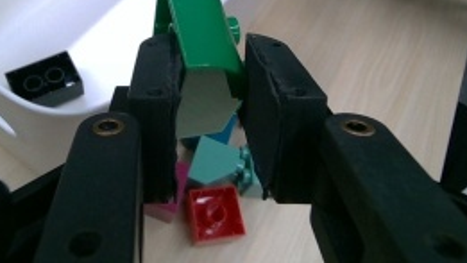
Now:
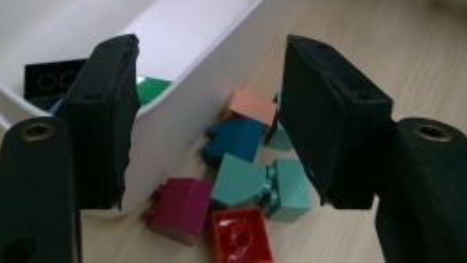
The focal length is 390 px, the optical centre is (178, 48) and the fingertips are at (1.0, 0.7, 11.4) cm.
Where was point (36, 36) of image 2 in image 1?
[16, 26]
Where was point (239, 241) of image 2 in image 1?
[214, 217]
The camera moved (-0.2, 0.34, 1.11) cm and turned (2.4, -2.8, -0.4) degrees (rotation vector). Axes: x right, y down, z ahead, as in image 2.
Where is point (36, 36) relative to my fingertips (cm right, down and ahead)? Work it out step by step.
Match in image 1: (16, 26)
Lens distortion: small
Corrected for the turn = (16, 26) rotated by (-2.4, 2.8, 0.4) degrees = (38, 42)
Parallax in y = 42 - 36 = 6 px, too small to triangulate
Depth by eye ≈ 32.6 cm
Right of the camera = (x - centre x) × depth / focal length = (36 - 178) × 32.6 / 390 = -11.9 cm
Down from the camera = (y - centre y) × depth / focal length = (36 - 48) × 32.6 / 390 = -1.0 cm
Offset = (right, down, depth) - fingertips = (-11.9, -1.0, 32.6) - (1.0, 0.7, 11.4) = (-12.9, -1.7, 21.2) cm
Is that point where the fingertips would close? no
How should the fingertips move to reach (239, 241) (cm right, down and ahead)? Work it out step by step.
Match in image 1: (214, 217)
Lens distortion: small
Corrected for the turn = (214, 217) rotated by (-2.4, 2.8, 0.4) degrees = (233, 238)
Parallax in x = 233 - 239 = -6 px, too small to triangulate
Depth by eye ≈ 24.1 cm
Right of the camera = (x - centre x) × depth / focal length = (239 - 178) × 24.1 / 390 = 3.8 cm
Down from the camera = (y - centre y) × depth / focal length = (241 - 48) × 24.1 / 390 = 11.9 cm
Offset = (right, down, depth) - fingertips = (3.8, 11.9, 24.1) - (1.0, 0.7, 11.4) = (2.8, 11.2, 12.7) cm
Is that point where the fingertips would close? no
